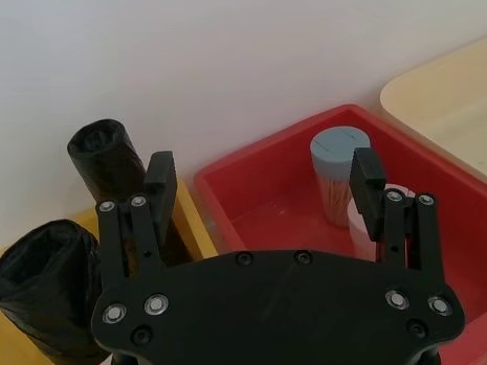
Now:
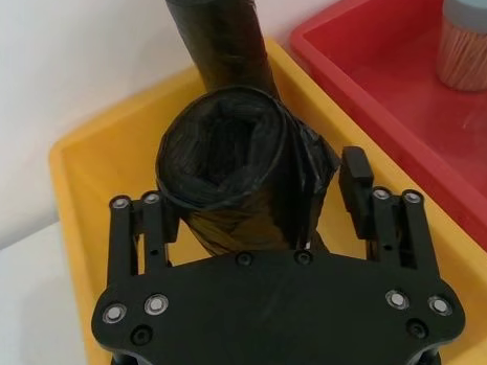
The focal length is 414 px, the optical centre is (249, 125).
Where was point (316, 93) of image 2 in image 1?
[196, 224]
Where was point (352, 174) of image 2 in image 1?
on the gripper
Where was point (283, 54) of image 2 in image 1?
[184, 192]
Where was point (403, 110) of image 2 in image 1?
[290, 241]
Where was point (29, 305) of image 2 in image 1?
out of view
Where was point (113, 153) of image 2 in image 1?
hidden
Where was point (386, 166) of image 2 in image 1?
hidden
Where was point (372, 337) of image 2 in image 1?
on the gripper
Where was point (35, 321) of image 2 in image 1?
out of view
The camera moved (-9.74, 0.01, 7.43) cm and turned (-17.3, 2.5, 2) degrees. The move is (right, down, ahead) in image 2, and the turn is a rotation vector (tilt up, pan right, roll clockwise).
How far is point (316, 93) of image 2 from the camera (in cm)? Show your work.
Same point in image 1: (196, 224)
Lens distortion: small
With the camera's turn undone = (196, 224) rotated by (17.3, -2.5, -2) degrees = (180, 99)
Parallax in x = 180 - 316 = -136 px
Pixels from centre = 180 - 249 = -69 px
Depth = (focal length * move right - pixels from centre * move ahead) / parallax = (414 * (-9.74) - (-69) * 7.43) / (-136) = (-4032.36 - (-512.67)) / (-136) = -3519.69 / (-136) = 25.9 cm
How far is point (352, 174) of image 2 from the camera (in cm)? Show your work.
Same point in image 1: it moves with the camera, so can't triangulate
Depth: about 15.8 cm
